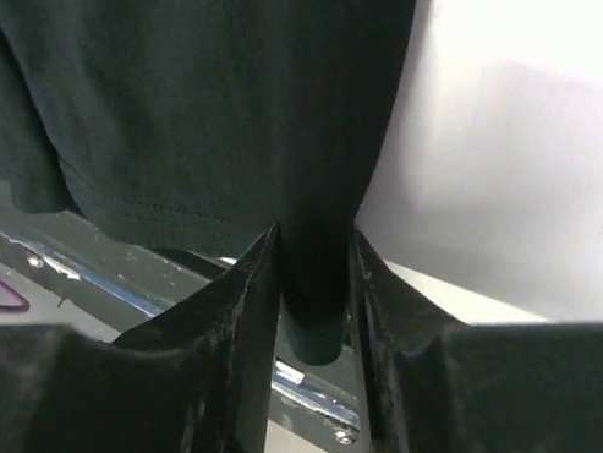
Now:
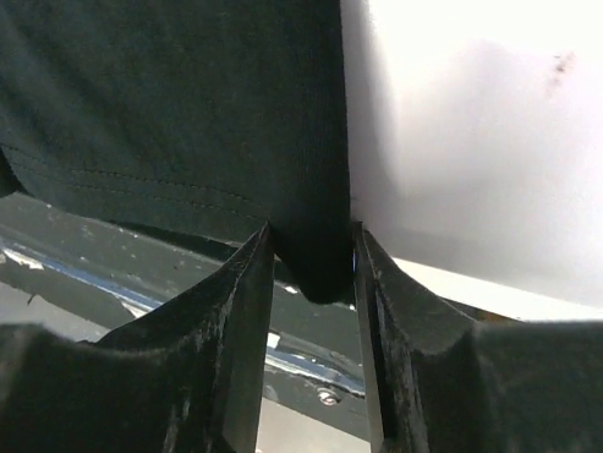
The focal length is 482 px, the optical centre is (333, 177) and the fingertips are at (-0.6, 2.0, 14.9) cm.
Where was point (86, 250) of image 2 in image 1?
[125, 270]
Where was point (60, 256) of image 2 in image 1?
[98, 270]
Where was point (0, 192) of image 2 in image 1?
[54, 209]
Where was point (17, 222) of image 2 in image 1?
[61, 235]
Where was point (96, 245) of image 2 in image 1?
[136, 268]
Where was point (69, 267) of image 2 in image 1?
[105, 281]
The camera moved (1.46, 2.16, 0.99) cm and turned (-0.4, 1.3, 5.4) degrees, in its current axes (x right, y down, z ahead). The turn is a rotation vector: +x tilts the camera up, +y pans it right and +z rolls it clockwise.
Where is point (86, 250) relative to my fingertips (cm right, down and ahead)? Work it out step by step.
Same point in image 1: (125, 270)
Lens distortion: small
Without the rotation = (125, 270) rotated by (0.4, -1.3, -5.4) degrees = (122, 287)
Disparity in y = 287 - 250 = 37 px
Pixels from centre = 287 - 177 = 110 px
Depth = (focal length × move down - pixels from centre × move ahead) / disparity = (482 × 2.16 - 110 × 0.99) / 37 = (1041.12 - 108.9) / 37 = 932.22 / 37 = 25.2 cm
Right of the camera ≈ -13.1 cm
Down from the camera ≈ 3.8 cm
From the fingertips = (right, down, depth) - fingertips = (-13.1, 3.8, 25.2) - (-0.6, 2.0, 14.9) = (-12.5, 1.8, 10.3) cm
If I closed now, would that point be between the fingertips? no
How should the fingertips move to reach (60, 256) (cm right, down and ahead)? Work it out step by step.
Same point in image 1: (98, 270)
Lens distortion: small
Without the rotation = (98, 270) rotated by (0.4, -1.3, -5.4) degrees = (94, 290)
Disparity in x = 94 - 60 = 34 px
Pixels from centre = 94 - 333 = -239 px
Depth = (focal length × move right - pixels from centre × move ahead) / disparity = (482 × 1.46 - (-239) × 0.99) / 34 = (703.72 - (-236.61)) / 34 = 940.33 / 34 = 27.7 cm
Right of the camera ≈ -15.9 cm
Down from the camera ≈ 4.6 cm
From the fingertips = (right, down, depth) - fingertips = (-15.9, 4.6, 27.7) - (-0.6, 2.0, 14.9) = (-15.3, 2.6, 12.8) cm
If I closed now, would that point be between the fingertips? no
